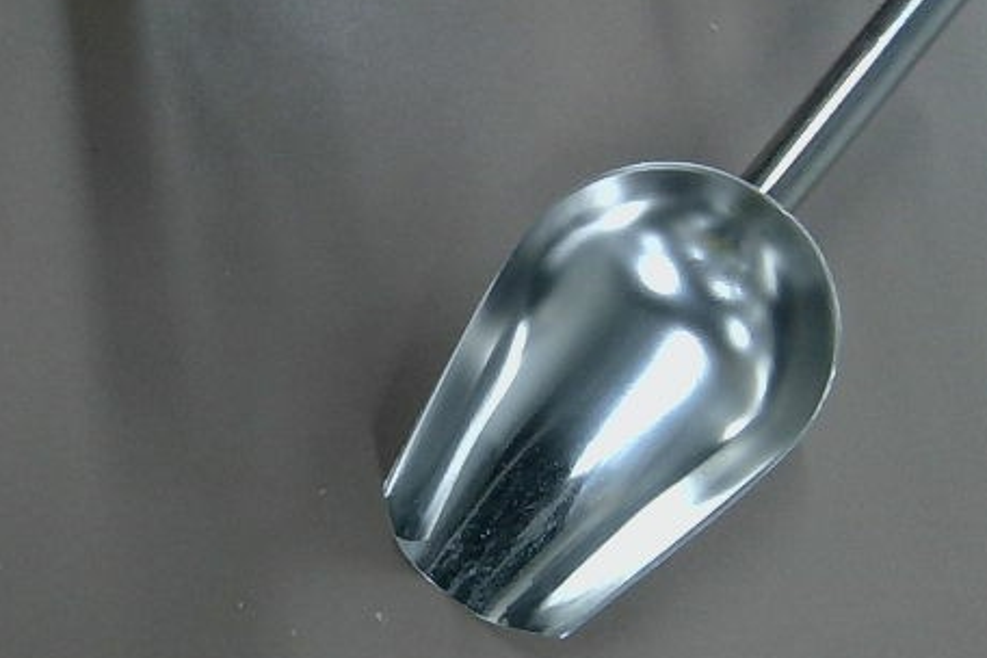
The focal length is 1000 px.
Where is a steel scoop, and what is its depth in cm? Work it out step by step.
Location: (622, 408)
Edges: (625, 168), (823, 397)
Size in pixels = √((823 - 625)² + (397 - 168)²) = 303 px
True size ≈ 8.8 cm
Distance from the camera = focal length × true size / size in pixels = 1000 × 8.8 / 303 = 29.0 cm
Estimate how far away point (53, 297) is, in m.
0.33
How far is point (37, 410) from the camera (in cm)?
32.5
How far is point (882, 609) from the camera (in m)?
0.32
